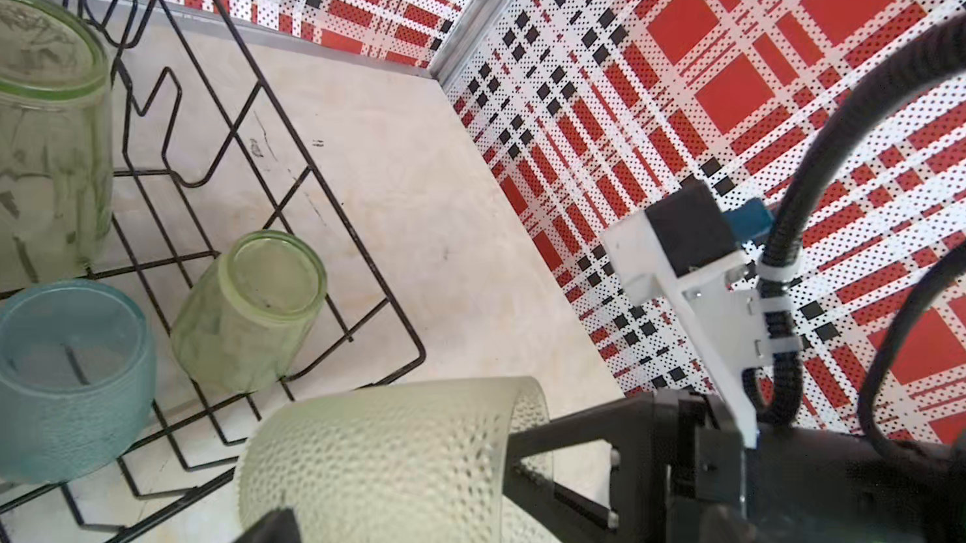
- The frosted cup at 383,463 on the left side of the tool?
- yes
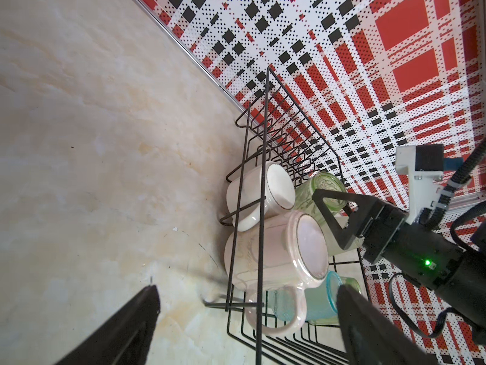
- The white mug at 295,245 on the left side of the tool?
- no
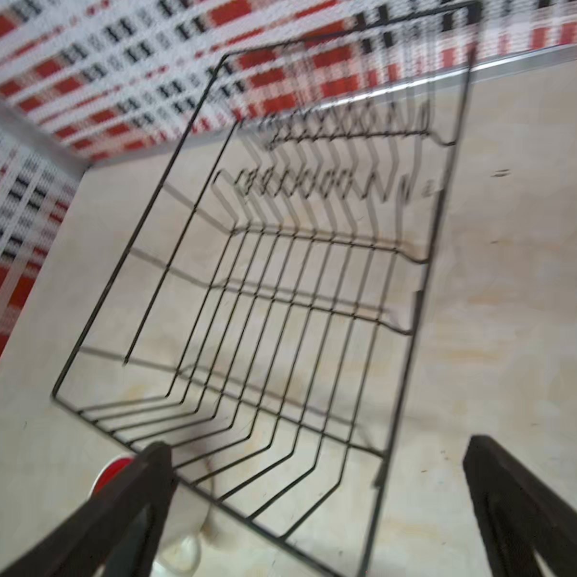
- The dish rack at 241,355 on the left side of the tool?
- yes
